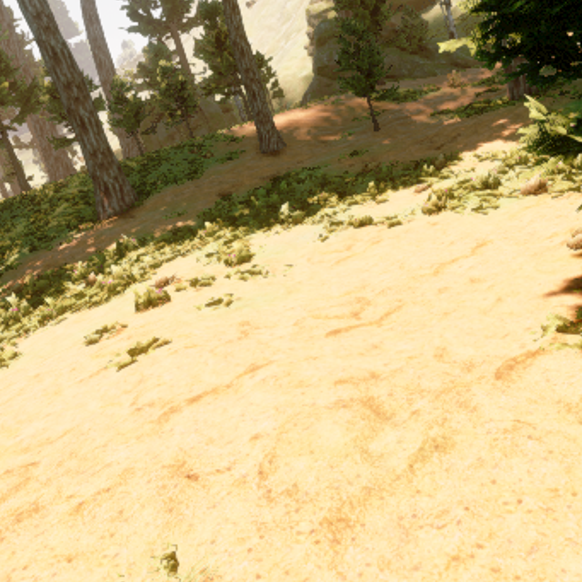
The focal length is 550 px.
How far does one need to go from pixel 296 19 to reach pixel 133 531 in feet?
177

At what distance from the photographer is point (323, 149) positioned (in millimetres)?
17164

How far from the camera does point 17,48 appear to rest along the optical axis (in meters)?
35.4

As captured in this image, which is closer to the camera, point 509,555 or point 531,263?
point 509,555

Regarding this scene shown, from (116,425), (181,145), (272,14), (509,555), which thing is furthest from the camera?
(272,14)

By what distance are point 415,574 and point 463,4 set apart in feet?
15.9

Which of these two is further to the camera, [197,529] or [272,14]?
[272,14]

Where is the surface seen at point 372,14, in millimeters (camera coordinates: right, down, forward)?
(3554, -12013, 21858)

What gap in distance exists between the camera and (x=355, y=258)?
9.30 m

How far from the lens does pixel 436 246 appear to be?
8.63 metres

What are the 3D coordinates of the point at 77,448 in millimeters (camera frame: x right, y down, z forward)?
(-1891, 1328, 5227)

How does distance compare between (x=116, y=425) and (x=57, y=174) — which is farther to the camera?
(x=57, y=174)

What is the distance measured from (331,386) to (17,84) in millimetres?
30644

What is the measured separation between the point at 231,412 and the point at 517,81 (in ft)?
46.9

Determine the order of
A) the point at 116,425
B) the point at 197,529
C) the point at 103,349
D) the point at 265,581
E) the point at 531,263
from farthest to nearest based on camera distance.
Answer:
the point at 103,349 > the point at 531,263 > the point at 116,425 > the point at 197,529 > the point at 265,581

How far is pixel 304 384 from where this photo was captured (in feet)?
16.8

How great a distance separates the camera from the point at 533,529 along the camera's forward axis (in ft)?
10.9

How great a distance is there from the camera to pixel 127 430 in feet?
17.2

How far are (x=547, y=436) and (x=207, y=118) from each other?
3346cm

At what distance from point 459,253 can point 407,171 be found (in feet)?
20.1

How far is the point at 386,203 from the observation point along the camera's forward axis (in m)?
11.9

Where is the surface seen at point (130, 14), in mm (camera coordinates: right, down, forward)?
(-10739, -18464, 33826)

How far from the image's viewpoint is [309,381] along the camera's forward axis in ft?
17.0
